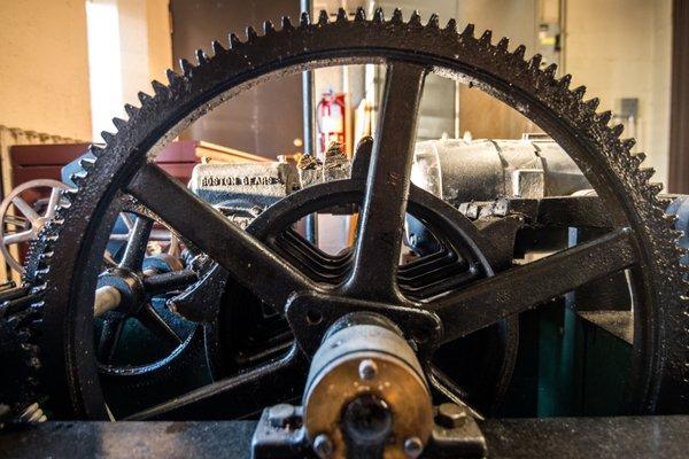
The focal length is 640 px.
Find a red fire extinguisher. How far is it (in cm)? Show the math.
Pixel: (330, 121)
Opposite edges: (322, 160), (333, 92)
Size in the image = sqrt((333 - 322)**2 + (160 - 92)**2) = 69 px
True size ~ 49.1 cm
Depth = focal length * true size / size in the image = 640 * 49.1 / 69 = 455.4 cm
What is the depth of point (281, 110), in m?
5.22
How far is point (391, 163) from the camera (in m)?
0.87
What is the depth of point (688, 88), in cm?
359.1
